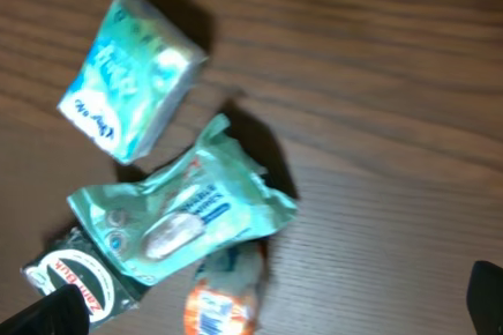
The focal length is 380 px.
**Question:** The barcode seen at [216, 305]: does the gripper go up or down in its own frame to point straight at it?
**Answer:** Down

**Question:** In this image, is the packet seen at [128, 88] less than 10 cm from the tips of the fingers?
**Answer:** No

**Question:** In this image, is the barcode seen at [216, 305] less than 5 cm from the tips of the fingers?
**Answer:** No

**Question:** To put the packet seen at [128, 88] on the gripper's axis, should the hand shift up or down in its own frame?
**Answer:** Up

